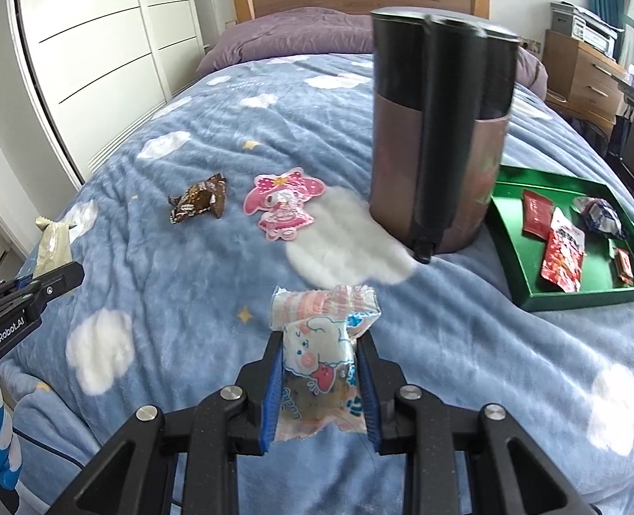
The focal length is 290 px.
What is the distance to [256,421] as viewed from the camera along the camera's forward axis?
6.9 cm

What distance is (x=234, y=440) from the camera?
0.208 feet

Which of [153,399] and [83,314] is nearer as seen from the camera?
[153,399]

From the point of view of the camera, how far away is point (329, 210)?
0.331m

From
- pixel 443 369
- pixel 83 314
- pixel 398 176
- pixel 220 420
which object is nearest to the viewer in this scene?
pixel 220 420

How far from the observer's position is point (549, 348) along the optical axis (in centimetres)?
19.1

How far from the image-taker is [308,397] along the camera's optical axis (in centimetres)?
10.6

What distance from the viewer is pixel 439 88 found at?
4.80 inches

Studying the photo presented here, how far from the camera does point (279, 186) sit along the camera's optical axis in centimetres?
36.1

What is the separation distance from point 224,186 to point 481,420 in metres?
0.405

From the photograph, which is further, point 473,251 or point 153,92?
point 153,92

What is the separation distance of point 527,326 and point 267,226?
298mm

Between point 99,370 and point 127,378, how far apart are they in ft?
0.153

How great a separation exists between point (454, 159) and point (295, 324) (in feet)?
0.427

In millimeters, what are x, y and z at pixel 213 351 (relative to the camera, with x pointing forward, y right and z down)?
(241, -96, 86)

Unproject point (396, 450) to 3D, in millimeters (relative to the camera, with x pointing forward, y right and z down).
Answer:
(64, 22, 53)

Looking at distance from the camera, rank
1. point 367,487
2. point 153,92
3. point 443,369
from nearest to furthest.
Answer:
point 367,487
point 443,369
point 153,92

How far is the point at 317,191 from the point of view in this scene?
0.349 metres

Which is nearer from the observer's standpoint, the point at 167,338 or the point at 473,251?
the point at 167,338

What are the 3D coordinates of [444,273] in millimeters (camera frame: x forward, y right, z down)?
(256, 123, 15)

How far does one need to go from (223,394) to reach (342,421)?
0.186 ft

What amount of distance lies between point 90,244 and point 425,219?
488mm

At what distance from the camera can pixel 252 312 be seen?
26.3 cm
